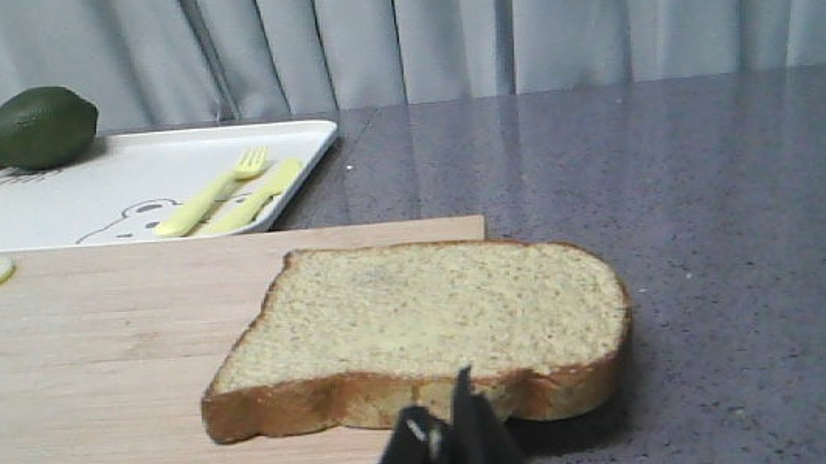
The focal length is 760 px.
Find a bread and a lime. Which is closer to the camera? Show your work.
Bread: pixel (360, 335), depth ≈ 26.9 cm
Lime: pixel (42, 129), depth ≈ 62.8 cm
Compare the depths: 26.9 < 62.8
Closer: bread
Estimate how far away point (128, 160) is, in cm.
65.5
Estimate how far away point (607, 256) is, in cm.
38.7
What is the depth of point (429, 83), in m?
0.755
